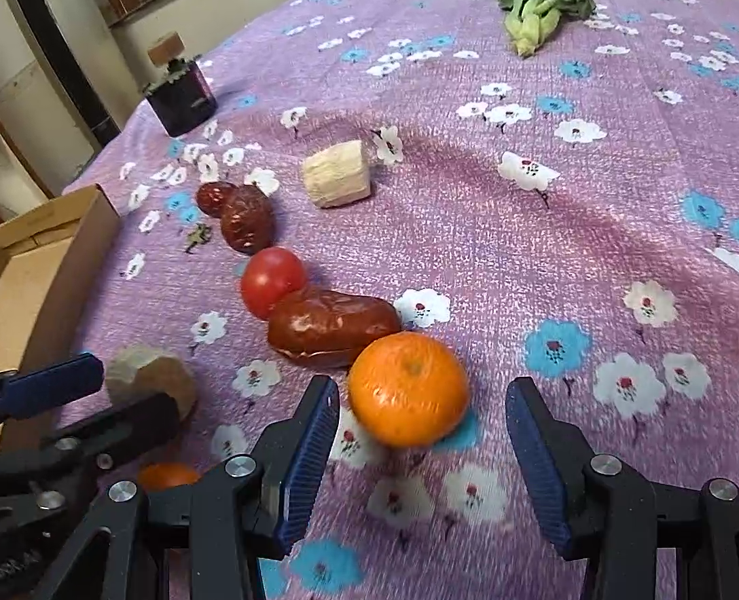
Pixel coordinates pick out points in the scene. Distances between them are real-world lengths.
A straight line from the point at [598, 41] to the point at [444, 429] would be 318 millimetres long.
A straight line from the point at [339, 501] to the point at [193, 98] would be 348 millimetres long.
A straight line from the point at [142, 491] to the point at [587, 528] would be 87 millimetres long.
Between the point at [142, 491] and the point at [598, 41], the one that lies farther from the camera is the point at [598, 41].
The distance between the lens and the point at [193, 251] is 228 millimetres.
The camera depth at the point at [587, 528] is 60 millimetres.
